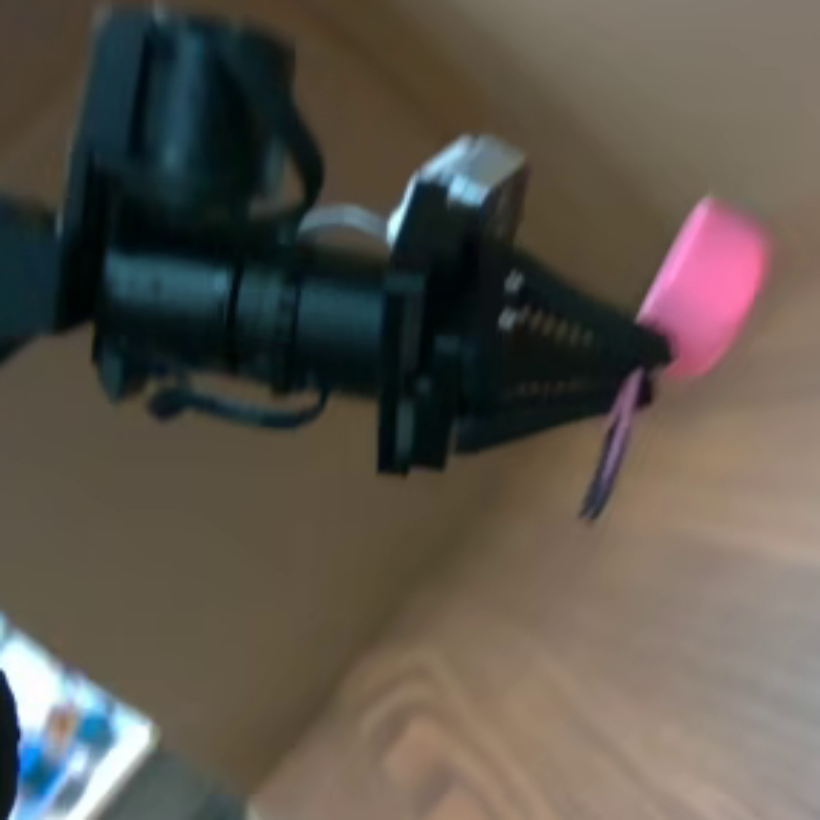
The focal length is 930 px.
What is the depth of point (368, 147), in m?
1.008
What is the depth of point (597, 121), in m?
1.003
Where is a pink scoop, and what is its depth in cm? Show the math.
Position in the image: (712, 276)
Endpoints: (659, 270), (746, 314)
Size in the image = √((746 − 659)² + (314 − 270)²) = 97 px
Physical size ≈ 3.7 cm
Distance from the camera = focal length × physical size / size in the image = 930 × 3.7 / 97 = 35.5 cm
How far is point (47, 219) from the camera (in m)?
0.318
